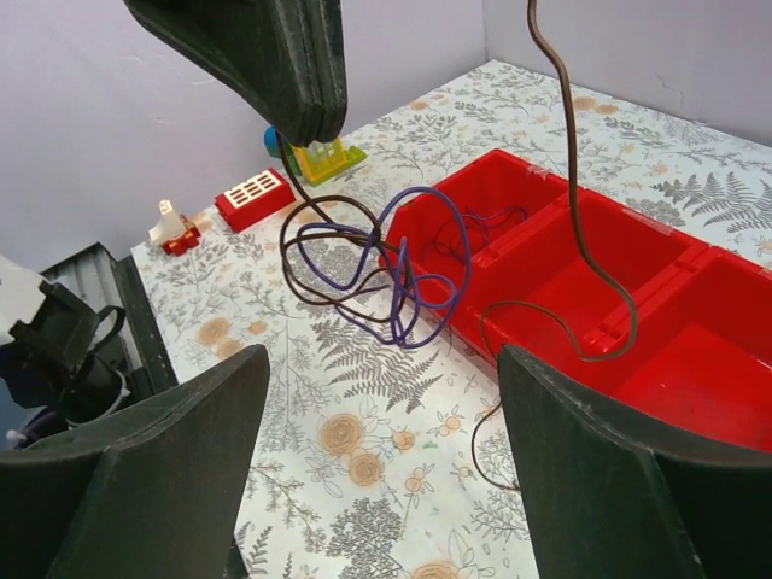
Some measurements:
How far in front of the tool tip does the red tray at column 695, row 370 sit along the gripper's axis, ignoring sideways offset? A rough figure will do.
5 inches

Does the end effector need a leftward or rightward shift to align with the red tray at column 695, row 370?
right

